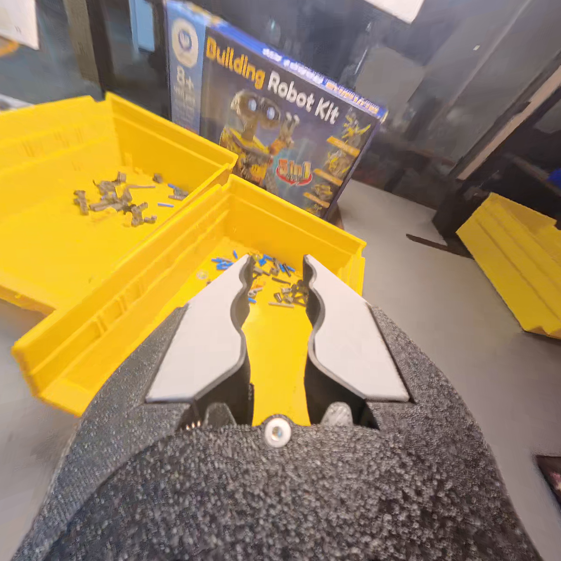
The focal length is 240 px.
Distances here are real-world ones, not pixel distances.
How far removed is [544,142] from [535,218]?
0.157 meters

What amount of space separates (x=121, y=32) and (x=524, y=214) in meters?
4.029

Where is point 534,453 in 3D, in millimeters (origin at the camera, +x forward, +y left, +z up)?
(261, -281, -191)

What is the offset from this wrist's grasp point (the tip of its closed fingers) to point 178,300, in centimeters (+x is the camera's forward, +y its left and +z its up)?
(14.0, 12.7, -4.0)

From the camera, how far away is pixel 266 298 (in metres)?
0.337

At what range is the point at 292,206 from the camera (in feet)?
1.069

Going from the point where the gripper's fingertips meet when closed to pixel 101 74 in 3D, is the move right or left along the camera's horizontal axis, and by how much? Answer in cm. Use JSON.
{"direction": "left", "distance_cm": 117.1}

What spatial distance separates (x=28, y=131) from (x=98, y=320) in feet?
0.877

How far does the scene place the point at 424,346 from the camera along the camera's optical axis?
303 millimetres

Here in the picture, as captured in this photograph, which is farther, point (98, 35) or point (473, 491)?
point (98, 35)

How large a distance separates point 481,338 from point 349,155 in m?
0.334

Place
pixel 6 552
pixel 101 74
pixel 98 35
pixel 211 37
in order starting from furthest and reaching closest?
pixel 101 74, pixel 98 35, pixel 211 37, pixel 6 552

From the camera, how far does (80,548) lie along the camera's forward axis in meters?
0.037

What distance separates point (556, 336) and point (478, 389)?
0.248m

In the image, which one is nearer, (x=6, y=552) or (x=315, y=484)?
(x=315, y=484)

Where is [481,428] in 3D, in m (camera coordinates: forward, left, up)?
(0.260, -0.222, -0.163)

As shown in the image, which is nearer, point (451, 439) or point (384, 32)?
point (451, 439)

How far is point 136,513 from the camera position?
41 millimetres

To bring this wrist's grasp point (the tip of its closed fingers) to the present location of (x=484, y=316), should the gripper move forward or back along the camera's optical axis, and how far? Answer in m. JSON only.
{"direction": "forward", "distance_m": 0.240}

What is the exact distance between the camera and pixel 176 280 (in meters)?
0.286

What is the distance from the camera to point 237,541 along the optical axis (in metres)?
0.038

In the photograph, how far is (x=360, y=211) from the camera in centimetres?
47.2

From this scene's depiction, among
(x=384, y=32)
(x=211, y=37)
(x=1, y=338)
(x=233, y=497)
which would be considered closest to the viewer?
(x=233, y=497)

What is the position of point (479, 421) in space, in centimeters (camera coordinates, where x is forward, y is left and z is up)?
(26.4, -22.3, -15.8)

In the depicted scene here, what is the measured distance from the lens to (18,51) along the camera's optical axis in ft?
6.090

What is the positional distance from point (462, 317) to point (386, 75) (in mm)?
383

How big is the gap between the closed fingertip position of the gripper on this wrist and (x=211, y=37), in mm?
349
